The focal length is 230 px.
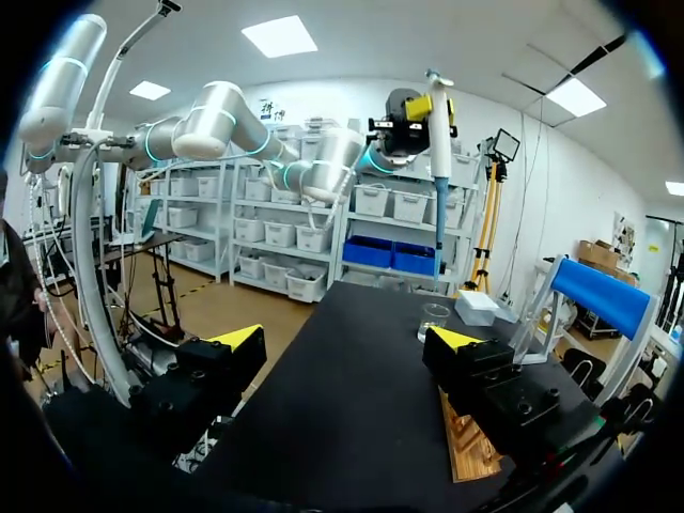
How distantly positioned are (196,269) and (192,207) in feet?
3.197

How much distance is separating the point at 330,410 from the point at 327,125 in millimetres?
2060

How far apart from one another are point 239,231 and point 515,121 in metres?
3.486

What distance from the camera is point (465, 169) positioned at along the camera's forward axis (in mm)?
1654

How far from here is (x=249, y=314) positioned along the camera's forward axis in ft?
5.910

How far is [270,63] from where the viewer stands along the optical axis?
73.20 inches

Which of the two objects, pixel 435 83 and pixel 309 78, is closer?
pixel 435 83

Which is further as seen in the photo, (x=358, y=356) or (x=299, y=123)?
(x=299, y=123)

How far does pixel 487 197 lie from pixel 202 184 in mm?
2946

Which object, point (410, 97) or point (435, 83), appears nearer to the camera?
point (435, 83)

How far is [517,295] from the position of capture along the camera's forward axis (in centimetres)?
221.3

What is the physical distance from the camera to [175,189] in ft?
7.461

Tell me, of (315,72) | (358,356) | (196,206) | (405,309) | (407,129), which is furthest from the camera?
(196,206)

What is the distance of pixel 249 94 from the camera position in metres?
2.400

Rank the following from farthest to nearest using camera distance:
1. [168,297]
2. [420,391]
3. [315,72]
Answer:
[315,72], [168,297], [420,391]

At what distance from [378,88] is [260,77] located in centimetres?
155.6

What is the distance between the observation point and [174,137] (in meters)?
0.347

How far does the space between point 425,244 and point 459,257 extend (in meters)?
0.396

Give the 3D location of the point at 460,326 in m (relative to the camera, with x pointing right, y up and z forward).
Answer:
(0.327, -0.223, 0.564)

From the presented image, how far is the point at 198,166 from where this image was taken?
235.0 centimetres

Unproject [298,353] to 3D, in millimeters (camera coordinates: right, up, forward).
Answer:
(-94, -204, 403)

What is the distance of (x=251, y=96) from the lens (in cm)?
239.9

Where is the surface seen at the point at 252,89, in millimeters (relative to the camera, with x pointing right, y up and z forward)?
(-1316, 2245, 2376)
